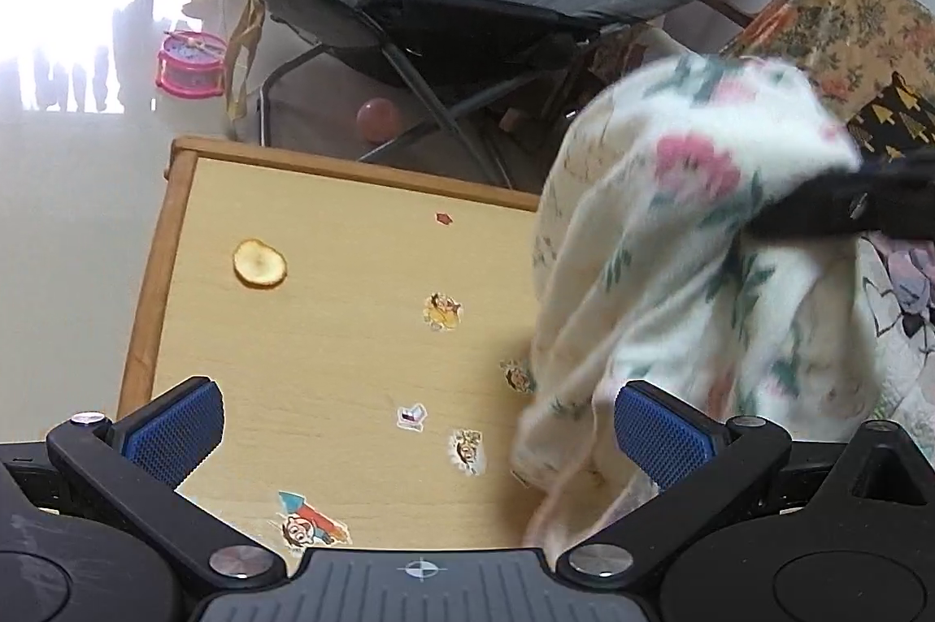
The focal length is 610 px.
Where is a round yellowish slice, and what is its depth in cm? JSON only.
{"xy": [258, 265], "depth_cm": 39.9}
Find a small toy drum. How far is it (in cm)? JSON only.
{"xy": [189, 59], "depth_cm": 124.7}
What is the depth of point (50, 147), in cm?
104.5
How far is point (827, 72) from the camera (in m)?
1.322
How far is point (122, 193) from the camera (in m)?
1.029
